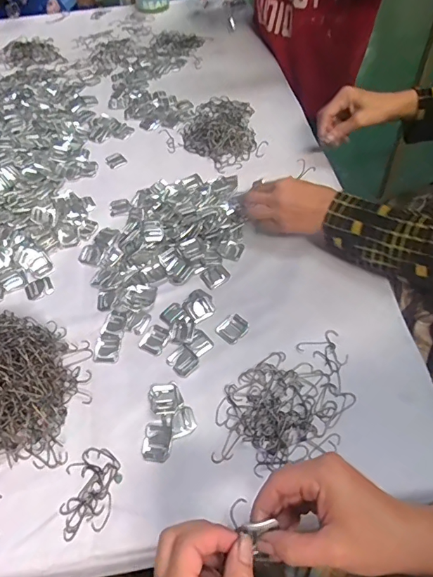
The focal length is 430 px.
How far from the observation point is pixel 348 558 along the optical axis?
0.279 m

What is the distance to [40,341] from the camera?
0.493 metres

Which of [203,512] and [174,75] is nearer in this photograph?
[203,512]

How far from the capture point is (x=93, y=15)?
1074mm

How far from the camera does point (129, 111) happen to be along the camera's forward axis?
0.815 metres

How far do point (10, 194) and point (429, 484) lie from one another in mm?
655

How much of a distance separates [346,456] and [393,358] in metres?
0.128

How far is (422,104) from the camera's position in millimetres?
640

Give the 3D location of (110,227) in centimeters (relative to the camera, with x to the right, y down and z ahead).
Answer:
(-16.1, -9.2, 65.5)

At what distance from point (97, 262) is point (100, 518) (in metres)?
0.327

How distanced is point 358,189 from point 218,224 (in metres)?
1.419

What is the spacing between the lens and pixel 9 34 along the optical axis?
103.0 cm

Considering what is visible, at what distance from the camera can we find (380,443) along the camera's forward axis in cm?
44.9

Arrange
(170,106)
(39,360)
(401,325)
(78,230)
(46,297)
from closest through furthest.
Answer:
(39,360) < (401,325) < (46,297) < (78,230) < (170,106)

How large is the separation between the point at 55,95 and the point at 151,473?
2.462ft

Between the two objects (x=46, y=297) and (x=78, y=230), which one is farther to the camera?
(x=78, y=230)

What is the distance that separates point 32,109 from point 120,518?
2.369 feet

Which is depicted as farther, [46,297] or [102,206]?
[102,206]

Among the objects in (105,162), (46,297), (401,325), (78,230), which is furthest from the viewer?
(105,162)

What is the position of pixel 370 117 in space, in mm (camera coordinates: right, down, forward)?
(228, -253, 640)

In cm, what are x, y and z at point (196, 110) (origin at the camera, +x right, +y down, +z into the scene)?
(-3.8, -33.6, 81.4)

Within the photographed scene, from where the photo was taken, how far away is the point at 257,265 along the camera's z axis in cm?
59.4

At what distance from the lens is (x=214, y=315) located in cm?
54.9
